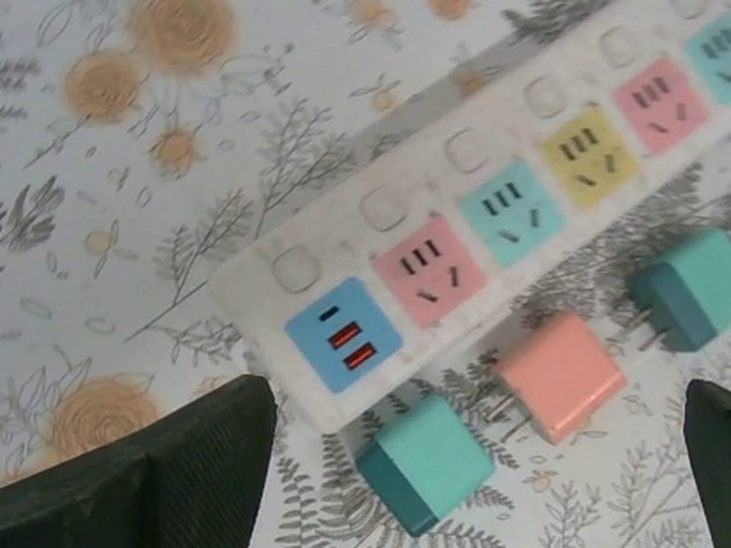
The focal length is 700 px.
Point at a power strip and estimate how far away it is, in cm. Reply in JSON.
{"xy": [393, 272], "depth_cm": 27.5}
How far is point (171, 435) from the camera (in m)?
0.11
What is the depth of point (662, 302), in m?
0.30
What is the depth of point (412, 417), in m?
0.28
